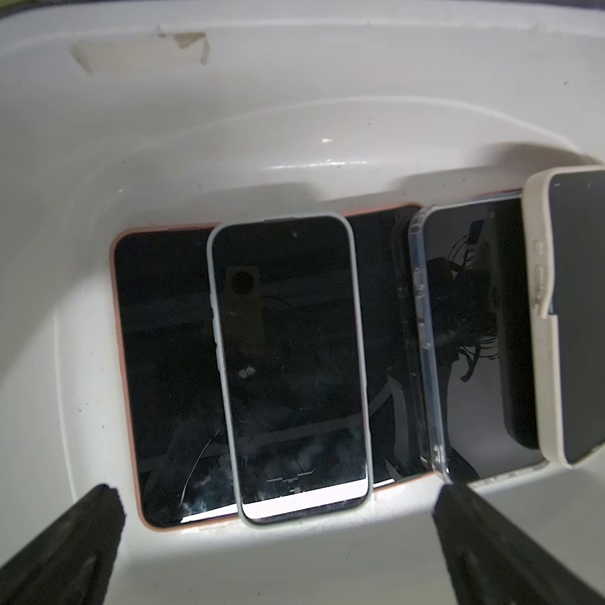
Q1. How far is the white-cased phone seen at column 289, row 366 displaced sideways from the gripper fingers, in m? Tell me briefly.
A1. About 0.006 m to the right, I think.

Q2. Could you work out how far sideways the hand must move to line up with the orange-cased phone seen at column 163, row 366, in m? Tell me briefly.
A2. Roughly 0.056 m to the left.

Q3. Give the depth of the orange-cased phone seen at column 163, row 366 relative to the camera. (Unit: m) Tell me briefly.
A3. It's roughly 0.167 m from the lens.

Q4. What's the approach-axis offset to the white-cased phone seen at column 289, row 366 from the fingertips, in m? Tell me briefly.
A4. That'd be 0.077 m.

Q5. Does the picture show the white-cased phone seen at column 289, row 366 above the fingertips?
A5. Yes.

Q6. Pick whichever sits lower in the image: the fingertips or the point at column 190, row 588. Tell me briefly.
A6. The point at column 190, row 588 is lower in the image.

